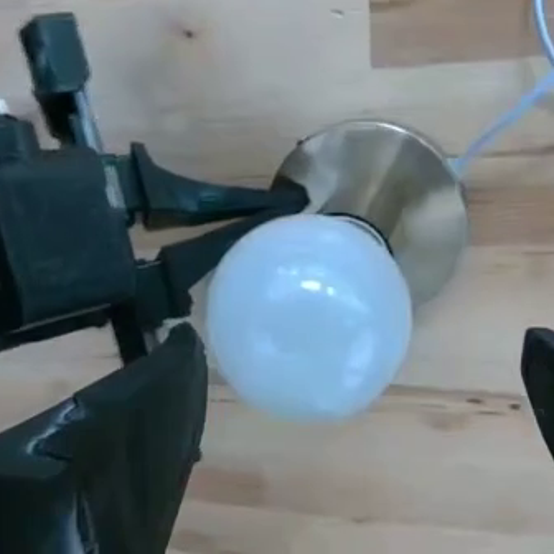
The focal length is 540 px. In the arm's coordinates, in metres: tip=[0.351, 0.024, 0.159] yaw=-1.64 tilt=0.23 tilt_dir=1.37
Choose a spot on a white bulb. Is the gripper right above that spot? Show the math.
White bulb: pixel (307, 292)
Spot straight below the gripper: (388, 287)
Gap right in the image ≈ -0.020 m
Gap up in the image ≈ 0.000 m
Image right, in the arm's axes = (cos(yaw), sin(yaw)) = (cos(-1.64), sin(-1.64)) = (-0.069, -0.998)
Image up, in the arm's axes = (-sin(yaw), cos(yaw)) = (0.998, -0.069)
Move = gap right × image right + gap up × image up = -0.020 × (-0.069, -0.998) + 0.000 × (0.998, -0.069) = (0.001, 0.020) m
New position = tip + move = (0.351, 0.024) + (0.001, 0.020) = (0.352, 0.044) m
Length of the move = √(0.001² + 0.020²) = 0.02002 m
Lined up (within 0.02 m)? 0.02002 ≥ 0.02, so no
